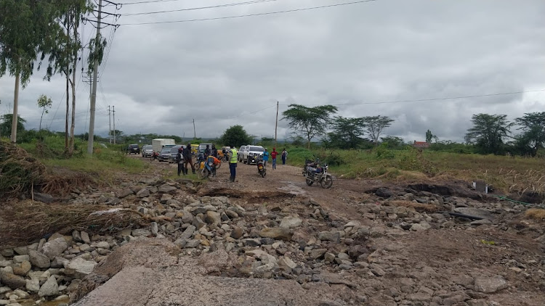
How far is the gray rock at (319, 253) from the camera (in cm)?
638.3
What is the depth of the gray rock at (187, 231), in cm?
720.7
